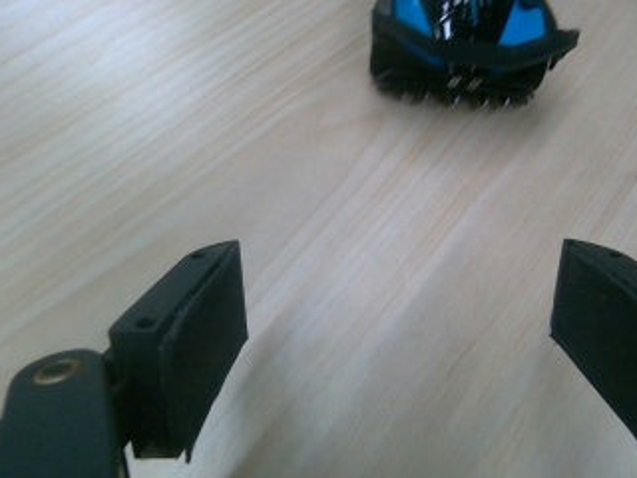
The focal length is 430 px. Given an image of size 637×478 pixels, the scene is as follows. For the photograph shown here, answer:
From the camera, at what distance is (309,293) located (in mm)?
132

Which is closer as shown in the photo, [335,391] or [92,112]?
[335,391]

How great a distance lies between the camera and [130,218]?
0.147m

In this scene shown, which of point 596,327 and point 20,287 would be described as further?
point 20,287

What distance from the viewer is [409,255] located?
0.446ft

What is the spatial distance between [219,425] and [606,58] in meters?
0.206

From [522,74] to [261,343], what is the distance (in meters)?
0.126

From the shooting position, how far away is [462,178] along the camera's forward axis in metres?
0.149

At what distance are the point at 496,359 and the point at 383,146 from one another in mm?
83

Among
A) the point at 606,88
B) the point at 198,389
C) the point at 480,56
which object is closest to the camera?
the point at 198,389

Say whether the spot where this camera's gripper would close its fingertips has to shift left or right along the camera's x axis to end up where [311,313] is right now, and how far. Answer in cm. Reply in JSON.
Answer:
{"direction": "left", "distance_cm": 2.2}

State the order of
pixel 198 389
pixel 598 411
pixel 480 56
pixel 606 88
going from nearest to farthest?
pixel 198 389, pixel 598 411, pixel 480 56, pixel 606 88

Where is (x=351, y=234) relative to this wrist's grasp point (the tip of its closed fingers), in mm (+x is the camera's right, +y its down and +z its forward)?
(-9, -9, 28)

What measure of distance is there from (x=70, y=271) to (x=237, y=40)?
0.113 metres

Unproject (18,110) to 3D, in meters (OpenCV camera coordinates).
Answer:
(-0.111, -0.048, 0.170)

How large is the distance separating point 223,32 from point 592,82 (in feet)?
0.515

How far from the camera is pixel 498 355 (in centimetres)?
12.0

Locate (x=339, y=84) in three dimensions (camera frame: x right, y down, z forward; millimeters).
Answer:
(9, -62, 172)

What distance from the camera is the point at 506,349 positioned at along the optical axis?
4.76 inches

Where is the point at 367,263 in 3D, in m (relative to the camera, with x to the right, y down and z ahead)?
(0.016, 0.008, 0.135)

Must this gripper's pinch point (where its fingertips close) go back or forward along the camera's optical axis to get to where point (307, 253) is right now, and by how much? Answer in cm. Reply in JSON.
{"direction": "forward", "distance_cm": 2.6}

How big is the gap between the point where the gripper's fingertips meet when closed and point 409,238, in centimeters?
3.0

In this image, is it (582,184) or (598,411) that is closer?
(598,411)

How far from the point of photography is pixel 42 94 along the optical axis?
17.4 centimetres

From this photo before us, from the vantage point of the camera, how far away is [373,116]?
164 mm

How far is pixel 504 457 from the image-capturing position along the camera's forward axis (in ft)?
0.354

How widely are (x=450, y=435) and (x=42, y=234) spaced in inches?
5.42
